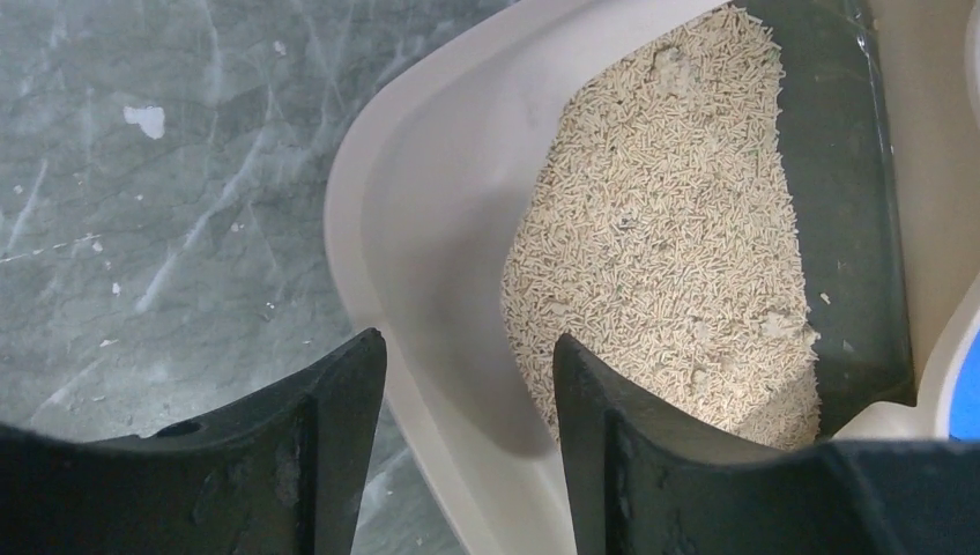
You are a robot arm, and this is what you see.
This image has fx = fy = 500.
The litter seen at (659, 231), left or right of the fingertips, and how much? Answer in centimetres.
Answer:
9.7cm to the right, roughly.
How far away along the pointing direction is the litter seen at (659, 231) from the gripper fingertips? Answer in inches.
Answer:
I'd say 4.3in.
